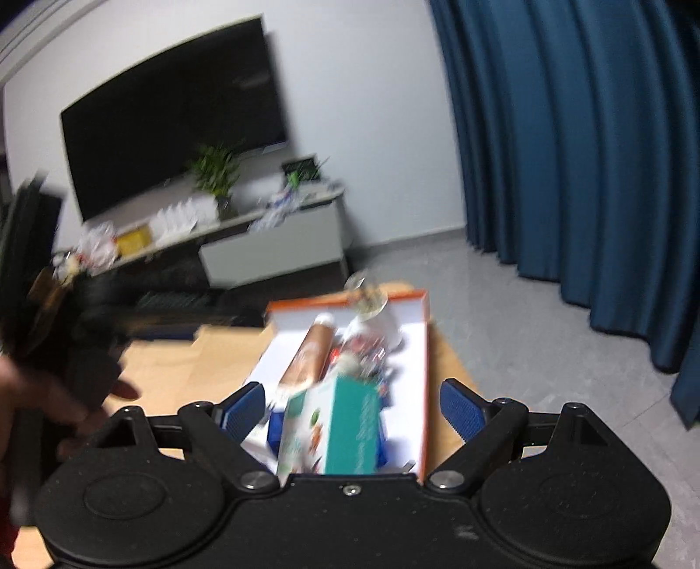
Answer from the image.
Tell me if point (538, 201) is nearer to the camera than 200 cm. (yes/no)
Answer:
Yes.
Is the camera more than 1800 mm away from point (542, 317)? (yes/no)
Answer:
No.
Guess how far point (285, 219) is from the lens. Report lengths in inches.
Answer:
51.8 in.
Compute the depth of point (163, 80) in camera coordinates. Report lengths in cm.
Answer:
125.1 cm.
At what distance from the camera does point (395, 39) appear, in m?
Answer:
1.315 m.
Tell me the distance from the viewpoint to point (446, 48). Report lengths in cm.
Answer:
123.0 cm.
